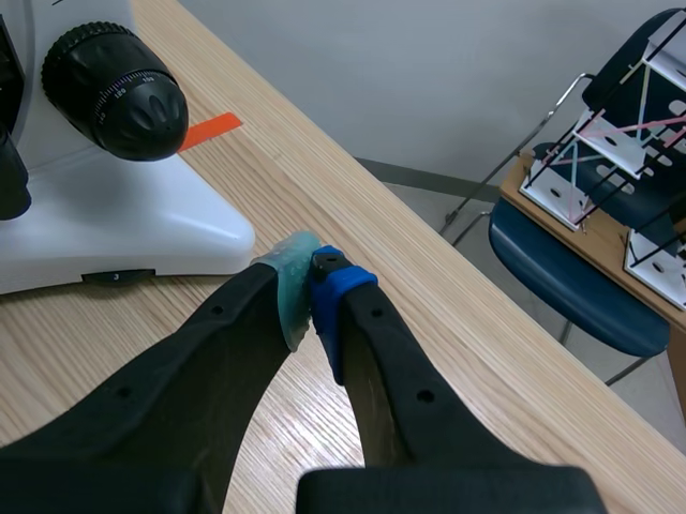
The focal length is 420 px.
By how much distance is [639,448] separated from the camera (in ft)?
1.14

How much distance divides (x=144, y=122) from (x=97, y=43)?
43 mm

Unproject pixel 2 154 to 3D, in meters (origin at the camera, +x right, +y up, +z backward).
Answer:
(-0.148, 0.043, -0.177)

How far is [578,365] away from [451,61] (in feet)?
3.12

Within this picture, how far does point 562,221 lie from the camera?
91.8 centimetres

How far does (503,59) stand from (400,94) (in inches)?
11.07

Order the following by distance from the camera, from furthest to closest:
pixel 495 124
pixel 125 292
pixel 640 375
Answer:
pixel 640 375 → pixel 495 124 → pixel 125 292

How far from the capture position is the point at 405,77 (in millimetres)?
1136

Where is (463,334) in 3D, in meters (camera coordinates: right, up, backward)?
(0.096, -0.068, -0.355)

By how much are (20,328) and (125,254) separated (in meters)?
0.08

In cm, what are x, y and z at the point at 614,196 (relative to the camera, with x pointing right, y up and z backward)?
(66.1, 14.6, -103.6)

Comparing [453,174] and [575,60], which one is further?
[453,174]

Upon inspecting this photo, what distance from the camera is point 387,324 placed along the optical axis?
0.283ft

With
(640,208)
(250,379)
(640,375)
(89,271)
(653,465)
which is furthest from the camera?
(640,375)

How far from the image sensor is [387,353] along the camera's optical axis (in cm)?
7.7

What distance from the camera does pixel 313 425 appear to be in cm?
28.3

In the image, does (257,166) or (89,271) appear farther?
(257,166)

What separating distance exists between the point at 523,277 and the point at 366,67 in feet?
2.19

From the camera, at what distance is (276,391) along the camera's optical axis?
0.29m

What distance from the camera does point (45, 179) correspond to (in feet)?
0.80

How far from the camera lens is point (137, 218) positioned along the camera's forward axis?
0.26 meters

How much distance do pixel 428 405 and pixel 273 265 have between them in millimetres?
60

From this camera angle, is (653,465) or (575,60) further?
(575,60)
